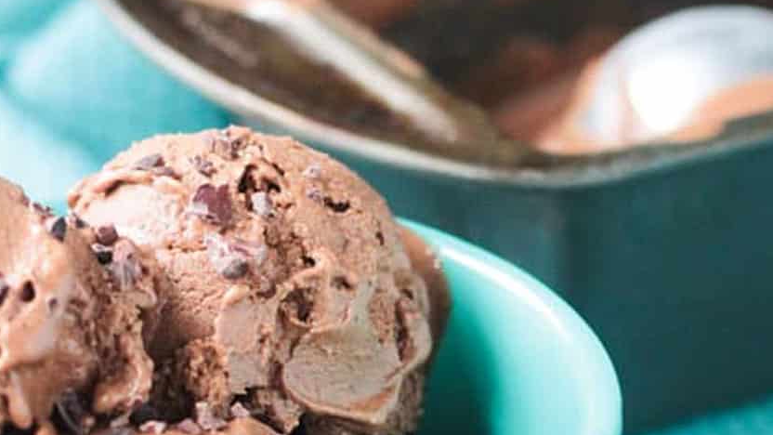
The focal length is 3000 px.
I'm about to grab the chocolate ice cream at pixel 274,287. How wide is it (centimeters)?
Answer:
5.4cm.
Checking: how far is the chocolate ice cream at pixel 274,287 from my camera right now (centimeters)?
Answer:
40.5cm.
